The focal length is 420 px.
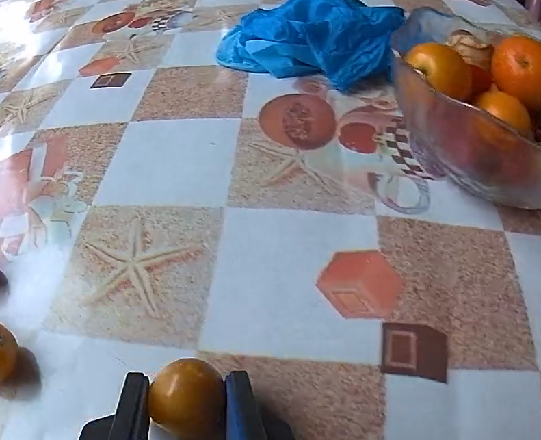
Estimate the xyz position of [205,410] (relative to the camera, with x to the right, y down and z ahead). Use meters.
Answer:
(-0.016, 0.050, 0.102)

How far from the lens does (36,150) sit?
0.715 feet

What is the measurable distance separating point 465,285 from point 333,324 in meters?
0.058

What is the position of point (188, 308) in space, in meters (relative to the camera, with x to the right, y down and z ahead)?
(-0.029, 0.031, 0.146)

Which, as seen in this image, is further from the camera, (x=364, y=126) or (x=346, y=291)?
(x=364, y=126)

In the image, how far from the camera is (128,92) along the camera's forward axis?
0.829 ft

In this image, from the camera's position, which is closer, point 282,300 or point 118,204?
point 282,300

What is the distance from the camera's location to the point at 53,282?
6.06 inches

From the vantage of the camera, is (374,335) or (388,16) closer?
(374,335)

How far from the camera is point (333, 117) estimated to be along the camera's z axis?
225 mm

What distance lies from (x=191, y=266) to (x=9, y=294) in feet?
0.262

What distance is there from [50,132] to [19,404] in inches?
6.66

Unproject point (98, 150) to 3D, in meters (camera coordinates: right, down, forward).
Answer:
(-0.091, -0.039, 0.212)

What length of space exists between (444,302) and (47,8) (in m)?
0.534

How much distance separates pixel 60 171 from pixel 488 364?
217 mm

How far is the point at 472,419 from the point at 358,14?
22.4cm

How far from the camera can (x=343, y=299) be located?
0.488 feet

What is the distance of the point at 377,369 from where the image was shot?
0.130 m

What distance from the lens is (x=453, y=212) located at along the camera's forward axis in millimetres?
179

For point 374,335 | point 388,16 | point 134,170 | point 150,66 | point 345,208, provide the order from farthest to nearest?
point 150,66, point 388,16, point 134,170, point 345,208, point 374,335

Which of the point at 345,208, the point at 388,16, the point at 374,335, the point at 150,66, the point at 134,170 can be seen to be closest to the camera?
the point at 374,335

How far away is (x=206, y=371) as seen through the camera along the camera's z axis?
4.23 inches

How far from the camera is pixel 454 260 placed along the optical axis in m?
0.161
